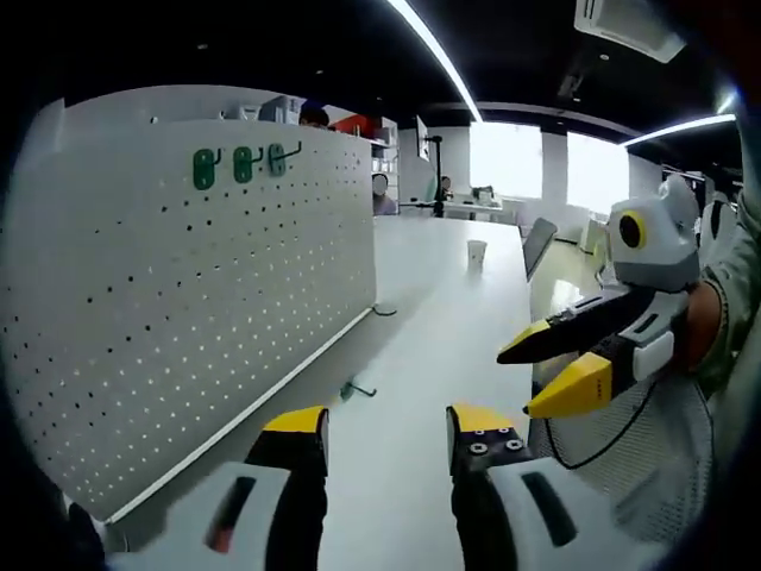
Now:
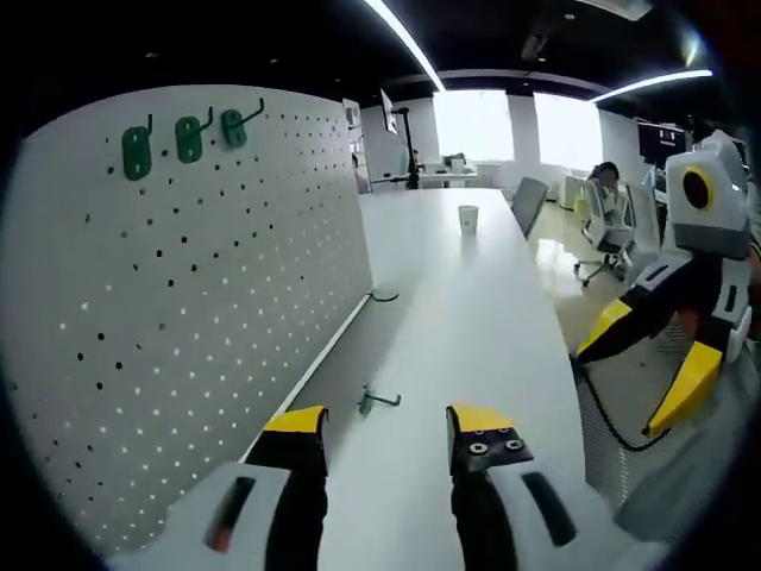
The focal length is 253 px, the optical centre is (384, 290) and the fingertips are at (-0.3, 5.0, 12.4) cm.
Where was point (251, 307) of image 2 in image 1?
[258, 306]
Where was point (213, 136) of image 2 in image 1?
[261, 164]
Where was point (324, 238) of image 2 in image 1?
[337, 254]
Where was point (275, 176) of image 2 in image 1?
[304, 200]
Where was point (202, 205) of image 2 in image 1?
[248, 215]
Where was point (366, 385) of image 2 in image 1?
[351, 377]
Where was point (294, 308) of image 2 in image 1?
[293, 313]
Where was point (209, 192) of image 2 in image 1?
[254, 206]
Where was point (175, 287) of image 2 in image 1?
[201, 278]
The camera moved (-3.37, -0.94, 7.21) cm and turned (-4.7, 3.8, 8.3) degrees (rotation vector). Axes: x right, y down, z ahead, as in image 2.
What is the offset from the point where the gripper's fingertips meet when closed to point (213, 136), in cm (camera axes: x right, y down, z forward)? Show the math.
In image 1: (261, 164)
Lens distortion: too large to triangulate
Depth ~ 15.4 cm
Right of the camera ~ -15.3 cm
Down from the camera ~ -13.8 cm
From the fingertips = (right, down, depth) - fingertips = (-15.3, -13.8, 15.4) - (-0.3, 5.0, 12.4) = (-15.0, -18.8, 3.0) cm
Is that point where the fingertips would close? no
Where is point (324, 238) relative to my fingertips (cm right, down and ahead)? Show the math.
In image 1: (337, 254)
Lens distortion: too large to triangulate
Depth ~ 34.2 cm
Right of the camera ~ -8.5 cm
Down from the camera ~ -7.3 cm
From the fingertips = (right, down, depth) - fingertips = (-8.5, -7.3, 34.2) - (-0.3, 5.0, 12.4) = (-8.2, -12.3, 21.8) cm
Is that point where the fingertips would close? no
